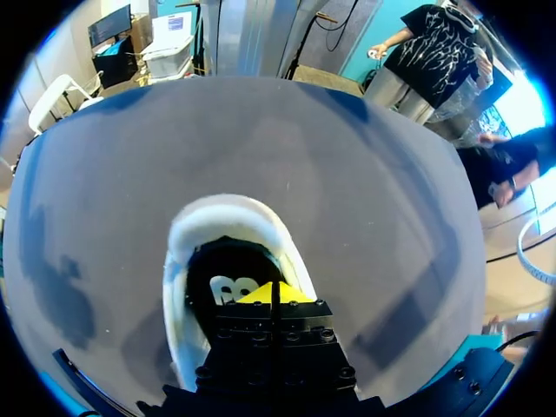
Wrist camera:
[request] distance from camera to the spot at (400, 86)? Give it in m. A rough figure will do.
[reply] ~0.61 m
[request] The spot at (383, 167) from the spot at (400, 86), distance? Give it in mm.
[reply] ~809 mm
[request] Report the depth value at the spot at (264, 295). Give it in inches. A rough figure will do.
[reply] ~4 in
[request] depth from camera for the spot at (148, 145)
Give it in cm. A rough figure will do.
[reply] ~19 cm
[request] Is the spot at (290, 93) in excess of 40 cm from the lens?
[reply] no
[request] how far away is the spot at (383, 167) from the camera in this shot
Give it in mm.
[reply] ~257 mm
